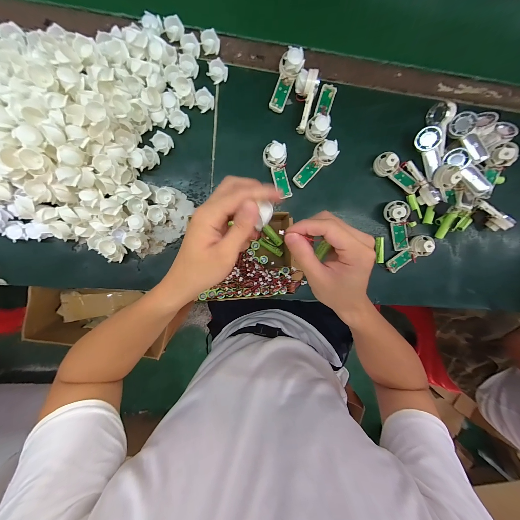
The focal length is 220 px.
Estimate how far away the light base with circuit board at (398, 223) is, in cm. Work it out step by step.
Edges: (393, 201), (407, 248)
Actual span ≈ 9.4 cm
Apparent span = √((407 − 393)² + (248 − 201)²) = 49 px
Distance from the camera = focal length × actual span ÷ apparent span = 220 × 9.4 ÷ 49 = 42.2 cm
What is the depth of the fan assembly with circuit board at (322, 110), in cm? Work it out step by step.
Edges: (333, 85), (312, 142)
Actual span ≈ 10.5 cm
Apparent span = √((333 − 312)² + (142 − 85)²) = 61 px
Distance from the camera = focal length × actual span ÷ apparent span = 220 × 10.5 ÷ 61 = 37.9 cm
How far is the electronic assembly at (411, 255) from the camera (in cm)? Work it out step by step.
Edges: (385, 265), (434, 240)
Actual span ≈ 10.6 cm
Apparent span = √((434 − 385)² + (265 − 240)²) = 55 px
Distance from the camera = focal length × actual span ÷ apparent span = 220 × 10.6 ÷ 55 = 42.4 cm
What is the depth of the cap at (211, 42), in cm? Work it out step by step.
Edges: (210, 28), (210, 55)
Actual span ≈ 4.3 cm
Apparent span = 55 − 28 = 27 px
Distance from the camera = focal length × actual span ÷ apparent span = 220 × 4.3 ÷ 27 = 35.0 cm
